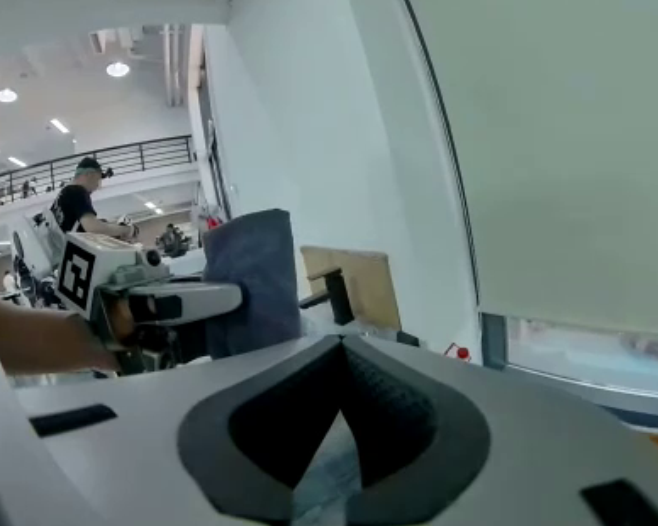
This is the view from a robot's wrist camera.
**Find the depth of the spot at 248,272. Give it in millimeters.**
Roughly 220 mm

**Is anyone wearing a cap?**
Yes, a dark cap.

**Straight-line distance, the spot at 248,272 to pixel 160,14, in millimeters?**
Roughly 2204 mm

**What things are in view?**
There's a person in a black shirt and cap, a forearm, a white hand-held device with a black-and-white square marker, a dark blue-grey object, a tan panel, a railing, ceiling lights, a pale blind and dark gripper fingers.

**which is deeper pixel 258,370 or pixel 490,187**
Pixel 490,187

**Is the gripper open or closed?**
The dark fingers meet at their tips, so it looks closed.

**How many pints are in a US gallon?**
8 pints.

